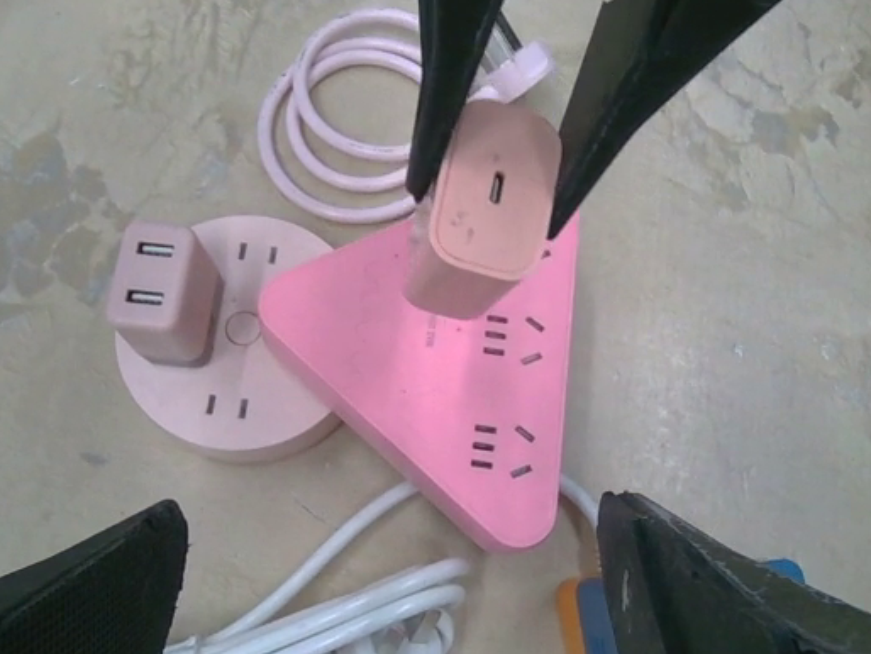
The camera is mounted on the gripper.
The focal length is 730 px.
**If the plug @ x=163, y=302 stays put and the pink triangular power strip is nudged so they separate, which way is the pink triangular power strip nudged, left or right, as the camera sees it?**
right

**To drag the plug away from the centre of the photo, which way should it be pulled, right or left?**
left

